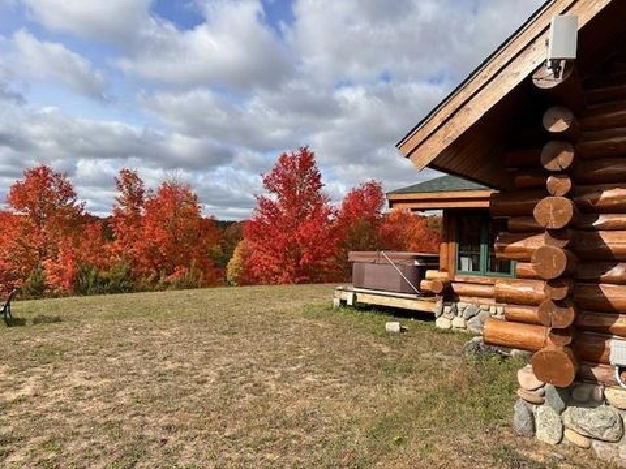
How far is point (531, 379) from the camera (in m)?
4.793
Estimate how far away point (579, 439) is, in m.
4.512
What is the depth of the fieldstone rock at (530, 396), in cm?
477.0
